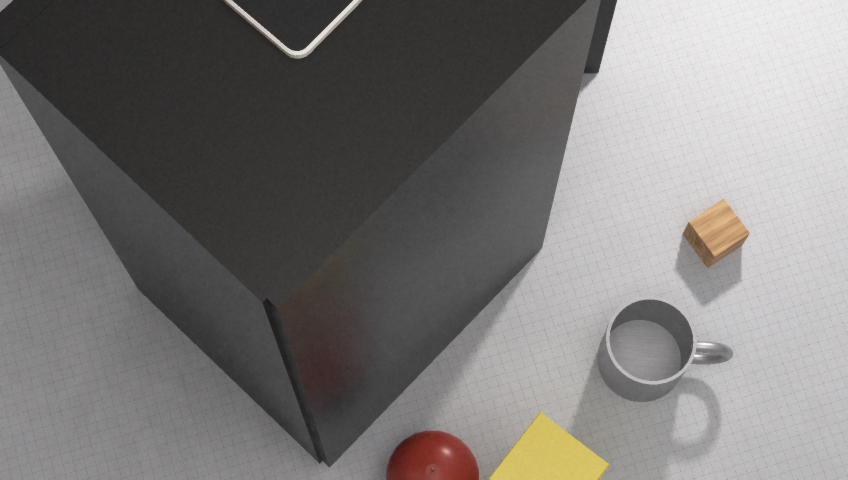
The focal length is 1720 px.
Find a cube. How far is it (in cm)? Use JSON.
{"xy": [715, 233], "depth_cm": 153.9}
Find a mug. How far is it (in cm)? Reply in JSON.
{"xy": [652, 349], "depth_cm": 154.4}
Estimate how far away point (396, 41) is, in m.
1.020
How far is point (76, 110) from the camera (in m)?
1.008
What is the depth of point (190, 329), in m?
1.469
